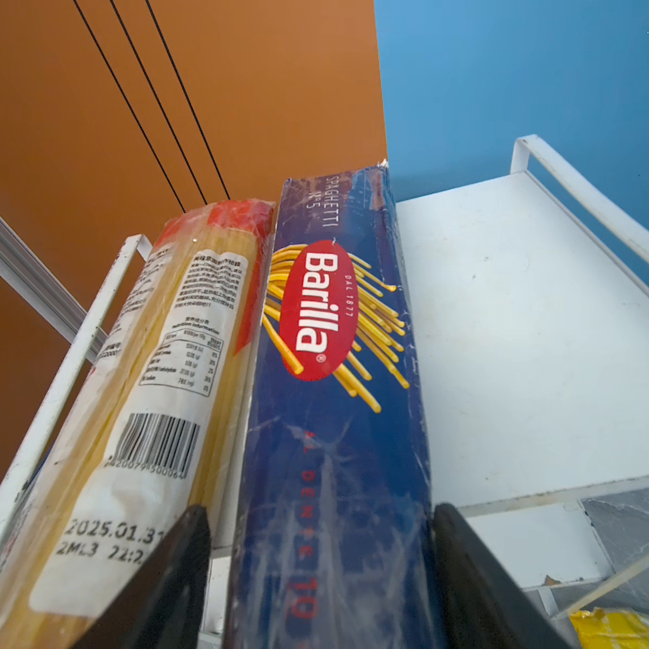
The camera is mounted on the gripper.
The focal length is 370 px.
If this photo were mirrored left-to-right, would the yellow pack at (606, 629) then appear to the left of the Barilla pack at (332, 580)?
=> yes
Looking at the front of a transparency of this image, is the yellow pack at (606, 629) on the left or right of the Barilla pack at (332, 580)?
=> right
